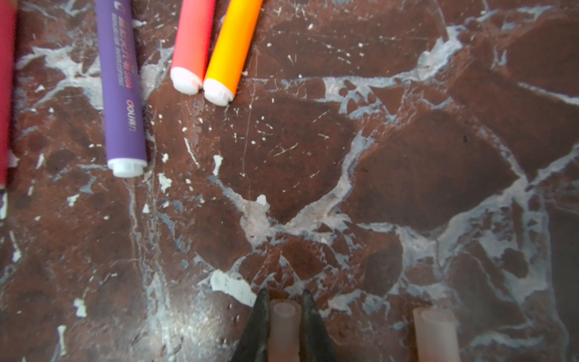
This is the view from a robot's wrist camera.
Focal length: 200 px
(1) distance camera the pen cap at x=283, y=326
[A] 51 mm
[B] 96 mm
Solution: B
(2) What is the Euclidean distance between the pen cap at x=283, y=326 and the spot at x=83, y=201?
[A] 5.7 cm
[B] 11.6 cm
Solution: B
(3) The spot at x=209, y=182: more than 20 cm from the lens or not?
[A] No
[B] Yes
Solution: A
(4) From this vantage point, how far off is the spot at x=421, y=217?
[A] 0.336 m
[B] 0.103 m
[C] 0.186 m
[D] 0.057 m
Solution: B
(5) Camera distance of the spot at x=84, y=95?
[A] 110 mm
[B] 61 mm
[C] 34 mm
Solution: A
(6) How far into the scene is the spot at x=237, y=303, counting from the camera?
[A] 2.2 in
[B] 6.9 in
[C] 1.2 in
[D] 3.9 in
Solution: D
